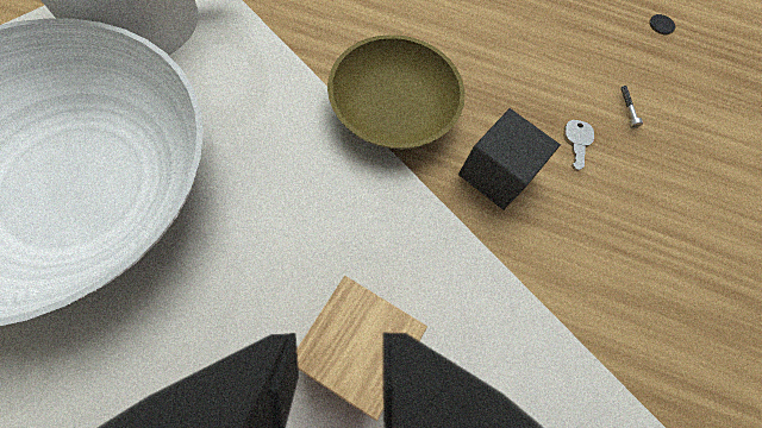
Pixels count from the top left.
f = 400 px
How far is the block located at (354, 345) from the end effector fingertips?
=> 0.054 m
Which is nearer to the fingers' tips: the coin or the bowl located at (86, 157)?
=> the bowl
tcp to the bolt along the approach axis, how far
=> 0.179 m
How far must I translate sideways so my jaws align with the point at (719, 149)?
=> right: 0.242 m
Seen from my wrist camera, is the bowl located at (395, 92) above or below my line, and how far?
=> up: 0.067 m
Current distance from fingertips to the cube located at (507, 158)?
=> 0.146 m
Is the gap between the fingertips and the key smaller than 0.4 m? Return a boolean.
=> true
